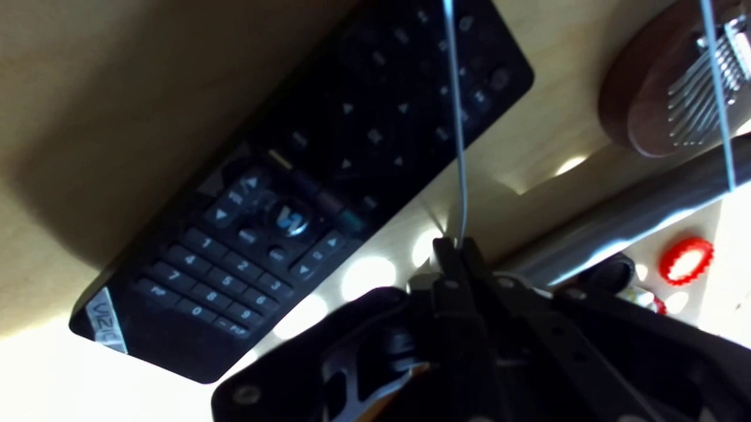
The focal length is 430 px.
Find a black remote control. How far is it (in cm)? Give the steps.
Location: (345, 145)
Endpoints: (133, 356), (446, 42)
Span in the image = √((446 - 133)² + (356 - 42)²) = 443 px
Actual span ≈ 14.2 cm
Distance = focal length × actual span / span in the image = 430 × 14.2 / 443 = 13.8 cm
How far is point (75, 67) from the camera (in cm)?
12.3
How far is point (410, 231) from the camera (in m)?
0.187
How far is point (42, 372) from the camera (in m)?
0.171
